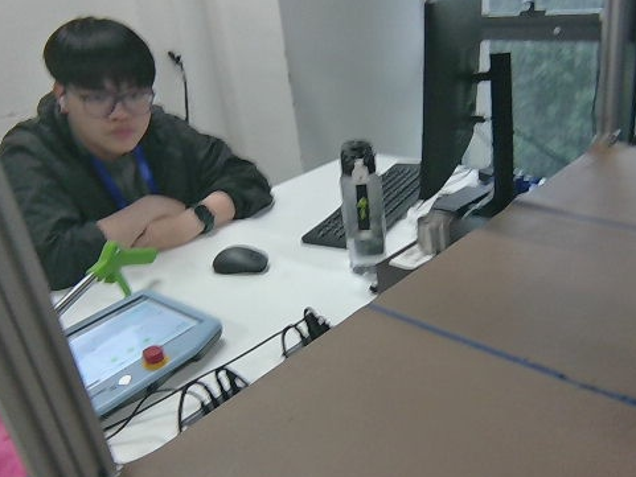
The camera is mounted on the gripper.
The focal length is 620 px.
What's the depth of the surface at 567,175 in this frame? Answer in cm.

114.6

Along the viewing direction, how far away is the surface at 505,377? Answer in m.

0.628

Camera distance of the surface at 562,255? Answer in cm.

85.9

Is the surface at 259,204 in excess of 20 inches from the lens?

Yes.

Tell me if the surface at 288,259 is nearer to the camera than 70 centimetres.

No.

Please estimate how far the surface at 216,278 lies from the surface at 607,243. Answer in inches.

26.3

